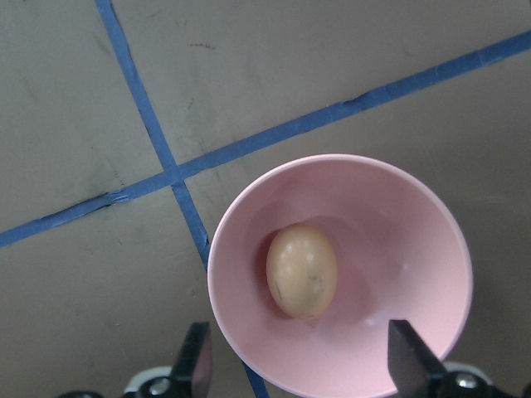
- Is the egg seen at (301, 264)'s width bigger than 98 millimeters? Write 1 for yes and 0 for no.
= 0
